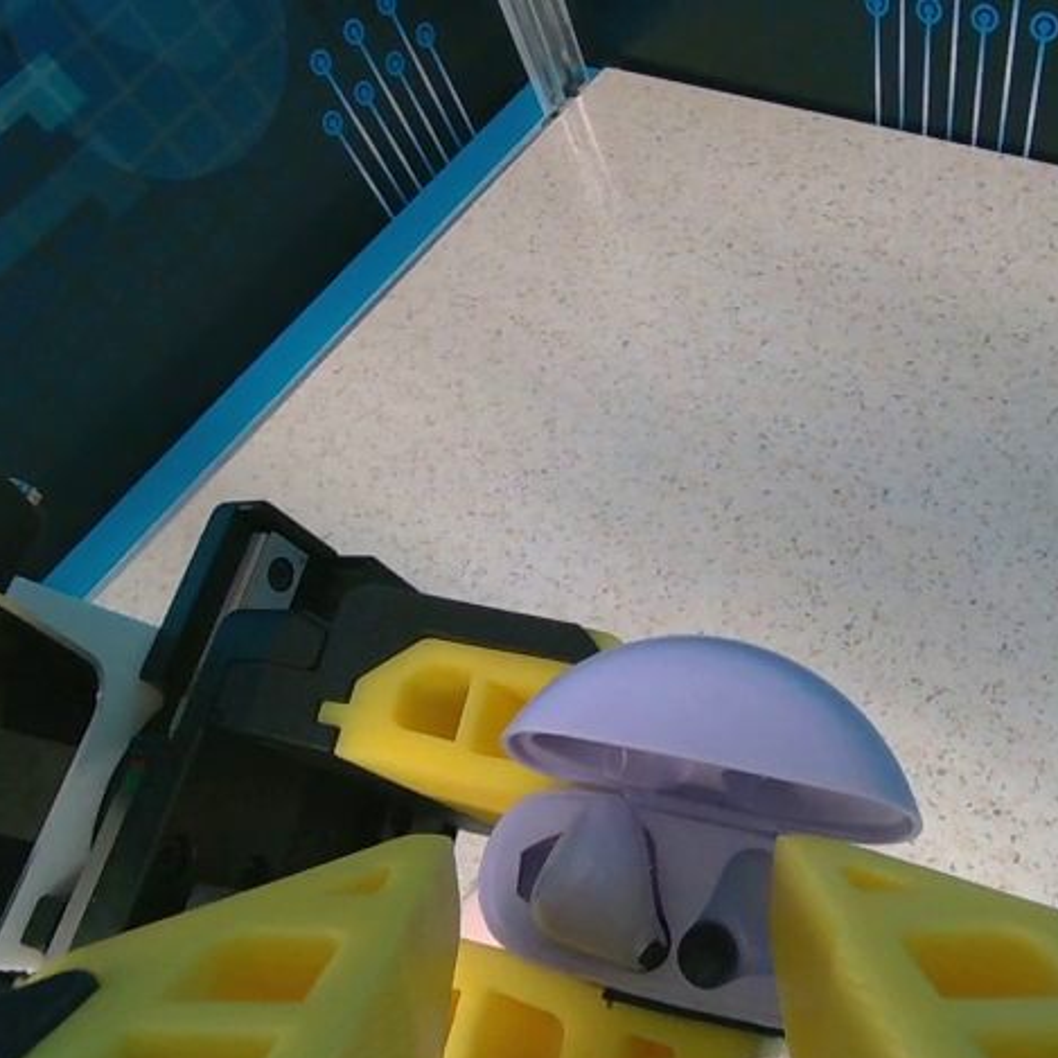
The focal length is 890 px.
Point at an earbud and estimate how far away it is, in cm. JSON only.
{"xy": [592, 896], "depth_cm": 9.5}
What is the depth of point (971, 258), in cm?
55.5
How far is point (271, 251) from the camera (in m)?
0.706
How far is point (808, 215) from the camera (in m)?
0.615
